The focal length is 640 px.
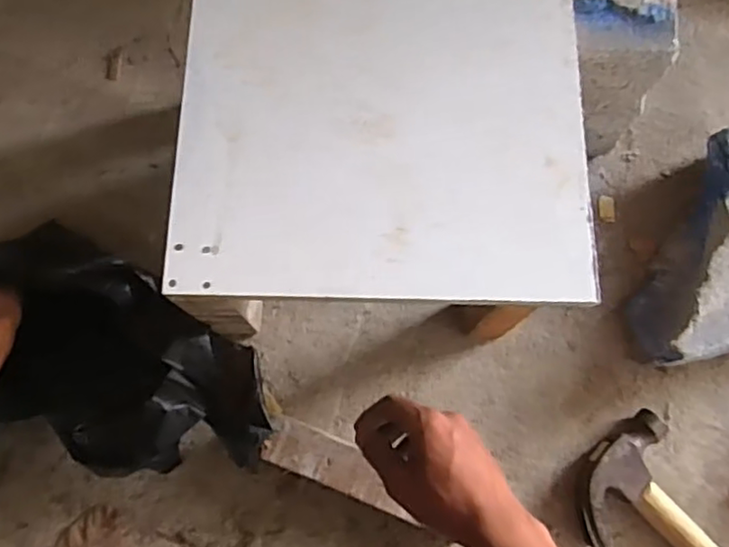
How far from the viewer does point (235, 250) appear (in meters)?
0.43

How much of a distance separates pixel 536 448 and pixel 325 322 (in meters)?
0.23

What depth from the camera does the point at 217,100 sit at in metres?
0.45

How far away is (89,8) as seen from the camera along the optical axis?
2.321 feet

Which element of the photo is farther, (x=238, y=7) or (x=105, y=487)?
(x=105, y=487)

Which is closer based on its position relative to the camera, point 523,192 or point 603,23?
point 523,192

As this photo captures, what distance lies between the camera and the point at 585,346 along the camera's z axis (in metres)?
0.65

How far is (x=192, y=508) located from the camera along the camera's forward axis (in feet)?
1.96

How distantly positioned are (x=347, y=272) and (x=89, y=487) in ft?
1.15

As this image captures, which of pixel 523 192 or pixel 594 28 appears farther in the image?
pixel 594 28

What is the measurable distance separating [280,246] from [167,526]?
0.31 metres

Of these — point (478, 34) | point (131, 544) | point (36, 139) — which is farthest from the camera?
point (36, 139)

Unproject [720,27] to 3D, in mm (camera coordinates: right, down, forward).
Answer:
(424, -294, 744)

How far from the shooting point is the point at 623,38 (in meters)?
0.49

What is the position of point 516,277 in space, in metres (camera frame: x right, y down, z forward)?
(0.104, 0.001, 0.438)

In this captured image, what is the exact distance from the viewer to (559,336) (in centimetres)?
64.8

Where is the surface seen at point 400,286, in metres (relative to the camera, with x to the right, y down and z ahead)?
(0.024, 0.007, 0.428)

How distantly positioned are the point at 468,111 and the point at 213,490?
1.330 feet

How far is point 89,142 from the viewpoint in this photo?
666 mm

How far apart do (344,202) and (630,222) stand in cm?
38.1

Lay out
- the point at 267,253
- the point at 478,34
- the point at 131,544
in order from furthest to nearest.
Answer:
the point at 131,544, the point at 478,34, the point at 267,253

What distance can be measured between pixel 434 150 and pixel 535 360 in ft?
0.94

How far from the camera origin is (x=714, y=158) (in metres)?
0.64
